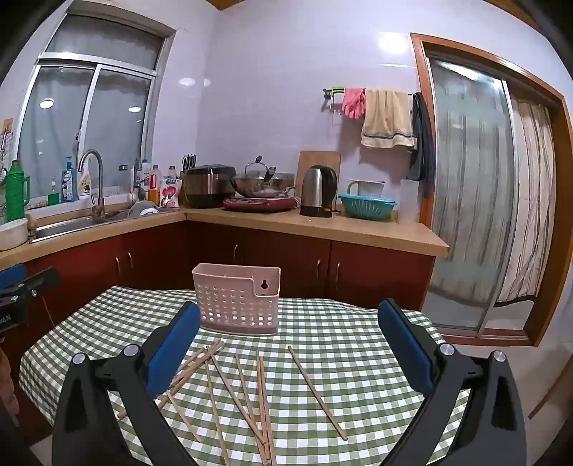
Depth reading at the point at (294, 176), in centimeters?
It's roughly 133.3cm from the lens.
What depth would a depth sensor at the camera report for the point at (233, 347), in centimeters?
Looks like 41.6cm.
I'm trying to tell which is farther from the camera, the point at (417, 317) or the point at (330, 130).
The point at (330, 130), by depth.
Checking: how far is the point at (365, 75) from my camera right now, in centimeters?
The depth is 100.5cm.
